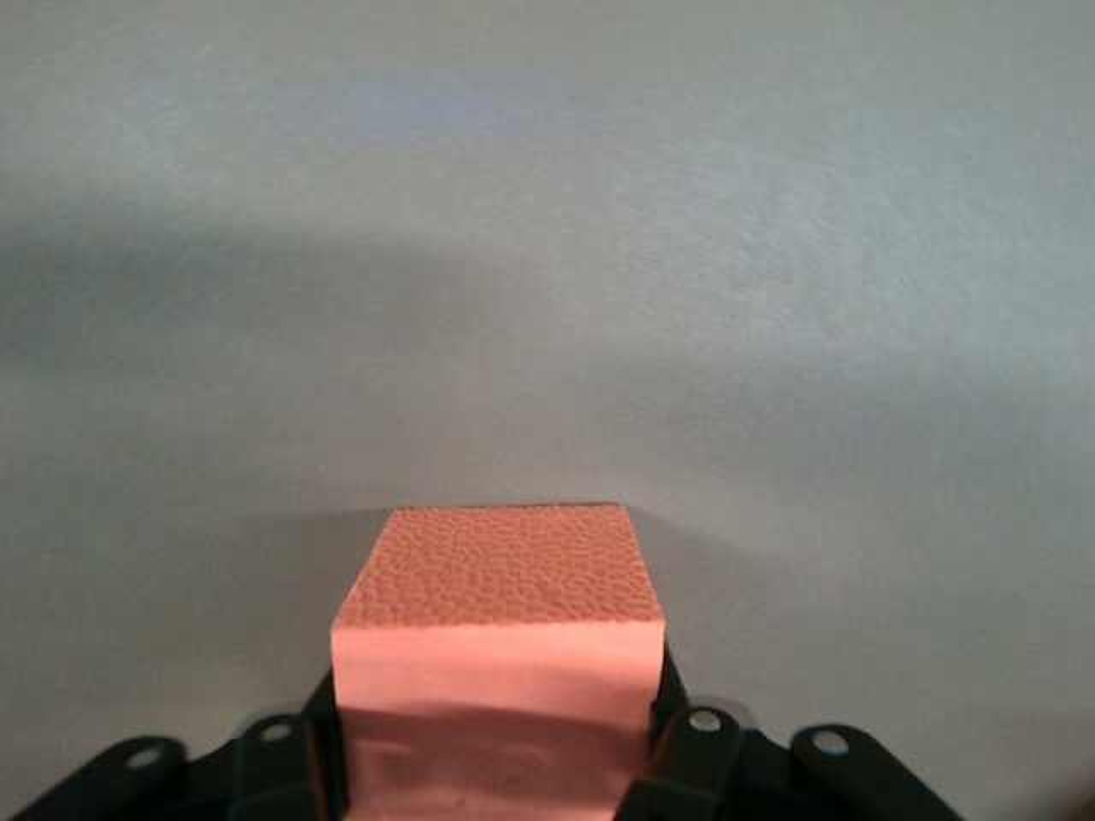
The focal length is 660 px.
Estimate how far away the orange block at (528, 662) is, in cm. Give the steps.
Actual size ≈ 5.7 cm
Endpoints: (334, 662), (661, 662)
Size in pixels = 661 − 334 = 327 px
Distance from the camera = focal length × actual size ÷ size in pixels = 660 × 5.7 ÷ 327 = 11.5 cm
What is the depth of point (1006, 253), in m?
0.167
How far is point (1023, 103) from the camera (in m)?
0.159
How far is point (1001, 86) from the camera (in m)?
0.158
